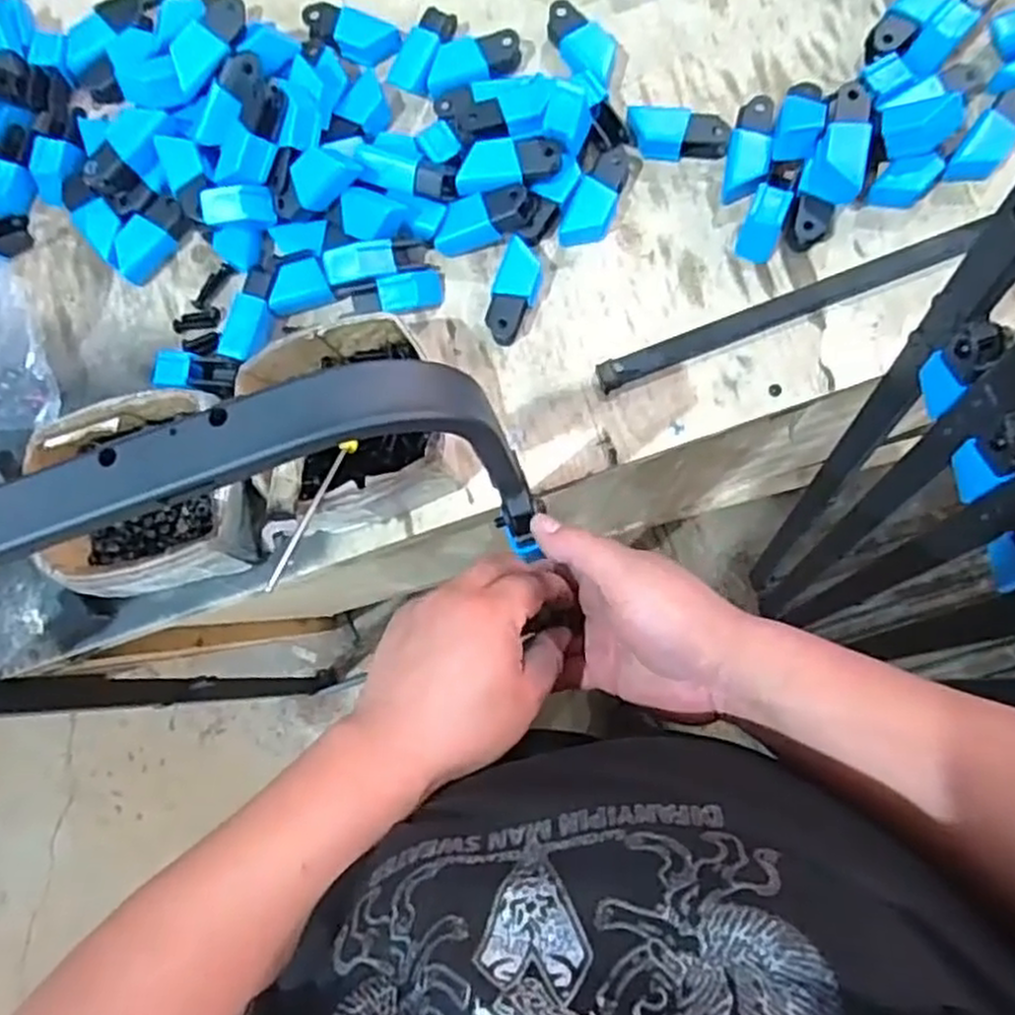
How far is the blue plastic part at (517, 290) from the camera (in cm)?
65.2
